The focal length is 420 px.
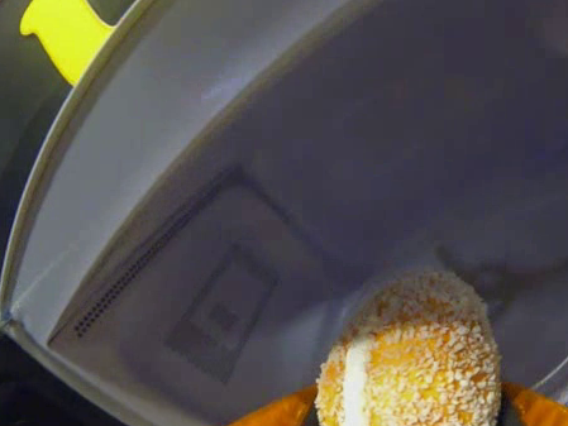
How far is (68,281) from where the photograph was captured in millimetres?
123

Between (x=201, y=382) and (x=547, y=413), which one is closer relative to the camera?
(x=547, y=413)

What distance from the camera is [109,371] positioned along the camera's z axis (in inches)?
7.08

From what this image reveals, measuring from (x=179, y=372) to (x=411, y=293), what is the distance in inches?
6.56

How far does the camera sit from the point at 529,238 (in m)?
0.227

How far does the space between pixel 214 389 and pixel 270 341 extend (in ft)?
0.264

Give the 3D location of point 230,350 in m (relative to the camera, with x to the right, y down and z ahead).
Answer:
(-0.042, 0.107, 0.271)

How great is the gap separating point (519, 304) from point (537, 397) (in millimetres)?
107

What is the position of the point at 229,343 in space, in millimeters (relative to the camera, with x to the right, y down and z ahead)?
(-43, 103, 276)

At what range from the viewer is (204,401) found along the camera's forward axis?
21.4 cm

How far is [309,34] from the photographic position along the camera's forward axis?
0.203 feet

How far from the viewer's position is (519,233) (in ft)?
0.785

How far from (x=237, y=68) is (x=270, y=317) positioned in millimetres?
283

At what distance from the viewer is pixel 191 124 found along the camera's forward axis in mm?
76

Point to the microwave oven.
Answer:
(480, 134)

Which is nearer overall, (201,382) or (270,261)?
(201,382)

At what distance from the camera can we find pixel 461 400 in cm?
9.3
